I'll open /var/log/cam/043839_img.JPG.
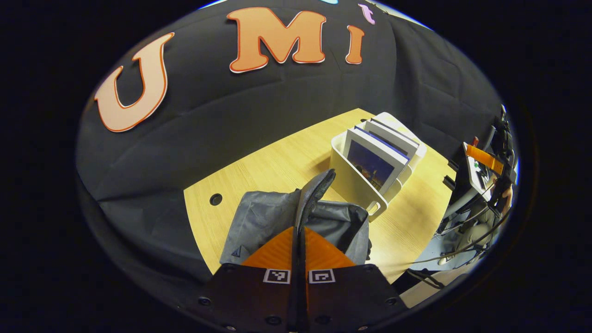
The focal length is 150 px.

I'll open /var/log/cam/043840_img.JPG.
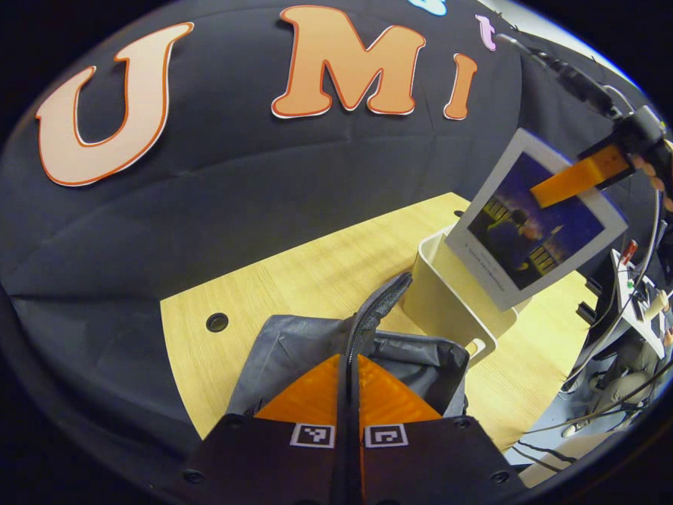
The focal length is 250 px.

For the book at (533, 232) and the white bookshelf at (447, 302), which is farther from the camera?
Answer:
the white bookshelf
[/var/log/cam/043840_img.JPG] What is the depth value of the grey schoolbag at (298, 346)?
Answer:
16.4 inches
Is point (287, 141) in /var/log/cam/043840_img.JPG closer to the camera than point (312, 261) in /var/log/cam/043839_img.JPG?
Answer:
no
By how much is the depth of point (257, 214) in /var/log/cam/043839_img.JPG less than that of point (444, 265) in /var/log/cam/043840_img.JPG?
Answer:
2.7 inches
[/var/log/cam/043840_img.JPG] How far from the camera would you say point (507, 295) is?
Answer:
11.6 inches
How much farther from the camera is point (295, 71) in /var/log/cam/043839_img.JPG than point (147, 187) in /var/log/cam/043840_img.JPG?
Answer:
4.3 inches
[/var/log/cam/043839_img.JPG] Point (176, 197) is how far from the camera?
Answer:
19.9 inches
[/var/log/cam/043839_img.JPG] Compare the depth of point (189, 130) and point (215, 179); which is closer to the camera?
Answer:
point (189, 130)
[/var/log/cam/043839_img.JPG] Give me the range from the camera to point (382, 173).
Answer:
12.2 inches
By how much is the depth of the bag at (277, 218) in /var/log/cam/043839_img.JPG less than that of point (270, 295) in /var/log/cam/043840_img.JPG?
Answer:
5.7 inches
